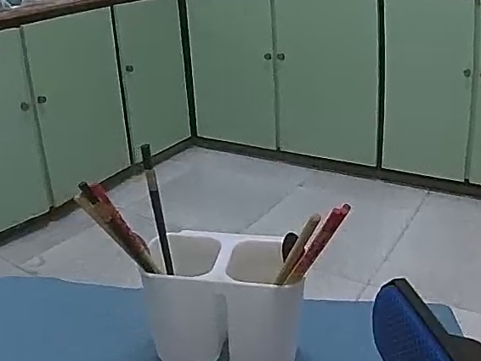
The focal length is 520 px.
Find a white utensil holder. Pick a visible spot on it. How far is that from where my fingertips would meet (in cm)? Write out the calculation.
Where the fingertips would meet: at (167, 279), depth ≈ 12.9 cm
White utensil holder: at (222, 295), depth ≈ 44.2 cm
Forward = object depth − fingertip depth = 44.2 − 12.9 = 31.3 cm
Right of the fingertips ≈ 5.1 cm
Down from the fingertips ≈ 10.4 cm
Distance = √(forward² + right² + down²) = √(31.3² + 5.1² + 10.4²) = 33.4 cm
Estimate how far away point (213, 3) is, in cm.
222.8
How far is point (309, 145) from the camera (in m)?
2.13
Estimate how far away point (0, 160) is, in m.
1.72
